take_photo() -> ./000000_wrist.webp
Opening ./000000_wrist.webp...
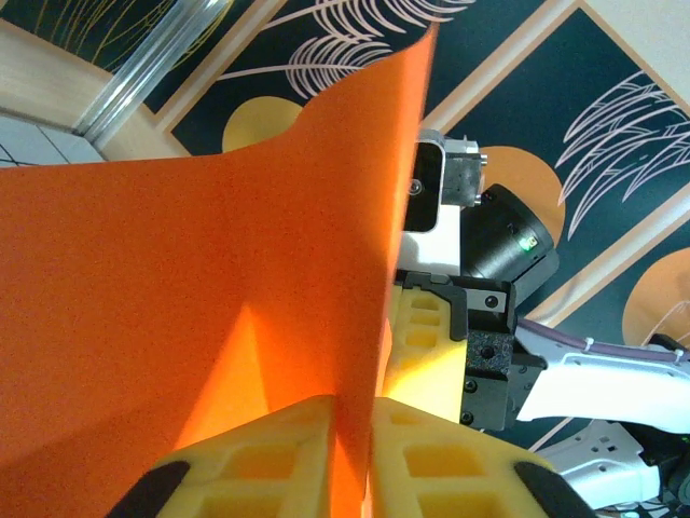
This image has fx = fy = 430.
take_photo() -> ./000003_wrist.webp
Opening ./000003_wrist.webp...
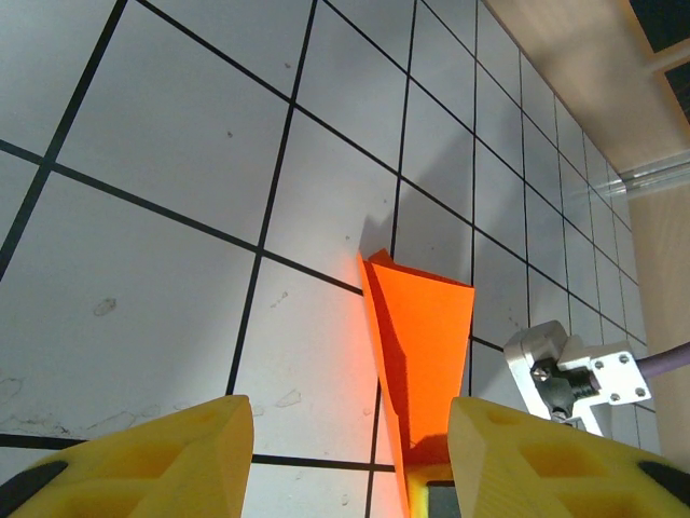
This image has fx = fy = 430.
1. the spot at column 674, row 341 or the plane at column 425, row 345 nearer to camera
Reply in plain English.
Between the spot at column 674, row 341 and the plane at column 425, row 345, the one closer to the camera is the plane at column 425, row 345.
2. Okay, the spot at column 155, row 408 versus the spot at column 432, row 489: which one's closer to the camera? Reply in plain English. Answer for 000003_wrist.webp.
Of the spot at column 155, row 408 and the spot at column 432, row 489, the camera is closer to the spot at column 155, row 408.
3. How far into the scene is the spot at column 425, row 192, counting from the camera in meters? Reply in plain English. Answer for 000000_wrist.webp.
Relative to the camera, the spot at column 425, row 192 sits at a depth of 0.185 meters.
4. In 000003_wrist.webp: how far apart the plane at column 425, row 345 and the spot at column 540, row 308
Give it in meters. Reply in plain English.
Straight-line distance, the plane at column 425, row 345 to the spot at column 540, row 308: 0.222 meters.
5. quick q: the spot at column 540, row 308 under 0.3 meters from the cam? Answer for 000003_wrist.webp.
no
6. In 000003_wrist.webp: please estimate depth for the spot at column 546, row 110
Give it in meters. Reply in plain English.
The spot at column 546, row 110 lies at roughly 0.568 meters from the camera.
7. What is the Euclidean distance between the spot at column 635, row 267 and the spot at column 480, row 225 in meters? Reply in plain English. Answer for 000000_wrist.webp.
A string stretched from the spot at column 635, row 267 to the spot at column 480, row 225 would measure 0.526 meters.
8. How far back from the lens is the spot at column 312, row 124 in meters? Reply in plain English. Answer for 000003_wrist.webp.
The spot at column 312, row 124 appears at a camera distance of 0.270 meters.
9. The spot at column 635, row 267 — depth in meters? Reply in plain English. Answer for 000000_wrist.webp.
From the lens, the spot at column 635, row 267 is about 0.644 meters away.
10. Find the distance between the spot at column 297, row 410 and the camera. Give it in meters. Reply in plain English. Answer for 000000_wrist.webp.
Along the camera's viewing axis, the spot at column 297, row 410 is 0.082 meters out.
